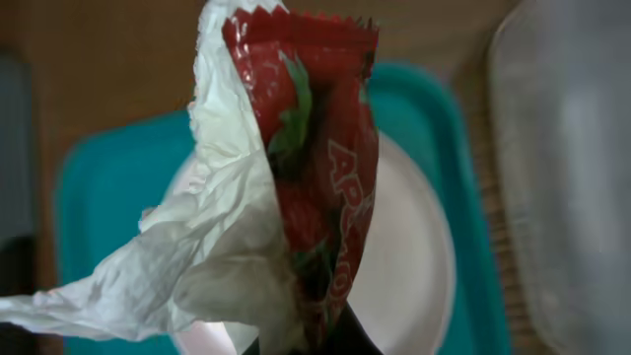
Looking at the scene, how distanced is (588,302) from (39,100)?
1.315ft

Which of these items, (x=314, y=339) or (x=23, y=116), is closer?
(x=314, y=339)

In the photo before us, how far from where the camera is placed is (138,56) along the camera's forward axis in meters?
0.243

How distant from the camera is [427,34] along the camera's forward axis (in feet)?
0.605

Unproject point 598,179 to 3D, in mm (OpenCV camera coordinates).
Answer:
(142, 2, 157)

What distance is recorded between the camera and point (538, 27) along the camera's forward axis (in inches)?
6.55

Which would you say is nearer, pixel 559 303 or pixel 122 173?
pixel 559 303

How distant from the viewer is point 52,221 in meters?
0.255

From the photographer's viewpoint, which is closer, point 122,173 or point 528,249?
point 528,249

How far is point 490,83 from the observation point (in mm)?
172

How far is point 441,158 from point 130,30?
0.246 m

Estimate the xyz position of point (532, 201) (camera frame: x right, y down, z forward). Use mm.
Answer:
(113, 13, 163)

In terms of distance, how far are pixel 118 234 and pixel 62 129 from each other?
10.3cm

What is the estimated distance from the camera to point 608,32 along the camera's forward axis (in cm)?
15.9

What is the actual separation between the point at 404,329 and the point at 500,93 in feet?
0.450

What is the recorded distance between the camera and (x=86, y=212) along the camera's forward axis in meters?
0.244

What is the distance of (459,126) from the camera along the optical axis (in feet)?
0.549
